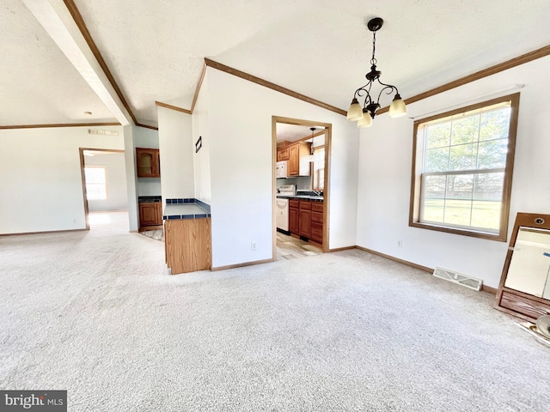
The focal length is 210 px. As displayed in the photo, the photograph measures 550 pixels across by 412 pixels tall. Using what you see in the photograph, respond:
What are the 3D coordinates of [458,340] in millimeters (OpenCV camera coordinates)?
(1395, 1023, 1618)

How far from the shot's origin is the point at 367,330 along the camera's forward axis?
173 centimetres

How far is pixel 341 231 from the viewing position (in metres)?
3.86

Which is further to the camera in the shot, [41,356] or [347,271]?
[347,271]

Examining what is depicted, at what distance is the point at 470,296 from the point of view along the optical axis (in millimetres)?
2264

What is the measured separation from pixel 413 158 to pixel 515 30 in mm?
1440

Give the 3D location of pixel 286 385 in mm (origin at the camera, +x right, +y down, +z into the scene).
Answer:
(68, 1050, 1241)

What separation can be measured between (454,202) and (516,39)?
1.67 meters

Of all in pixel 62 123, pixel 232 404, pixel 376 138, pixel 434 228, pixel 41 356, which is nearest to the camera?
pixel 232 404

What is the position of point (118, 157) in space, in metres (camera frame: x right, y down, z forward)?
(-7.07, -2.19, 9.59)

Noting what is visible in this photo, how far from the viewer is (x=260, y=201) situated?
3.14 metres

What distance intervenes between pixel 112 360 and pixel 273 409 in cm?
113

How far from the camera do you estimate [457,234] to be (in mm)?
2604

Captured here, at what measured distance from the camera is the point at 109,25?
7.24ft

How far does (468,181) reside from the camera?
2566mm

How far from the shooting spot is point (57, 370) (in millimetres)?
1341

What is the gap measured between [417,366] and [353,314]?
2.00ft

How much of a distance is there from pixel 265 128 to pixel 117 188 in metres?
9.75

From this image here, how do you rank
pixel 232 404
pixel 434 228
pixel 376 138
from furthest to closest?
1. pixel 376 138
2. pixel 434 228
3. pixel 232 404

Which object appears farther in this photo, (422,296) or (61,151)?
(61,151)

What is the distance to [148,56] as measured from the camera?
271cm

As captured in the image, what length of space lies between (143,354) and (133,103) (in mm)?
4717
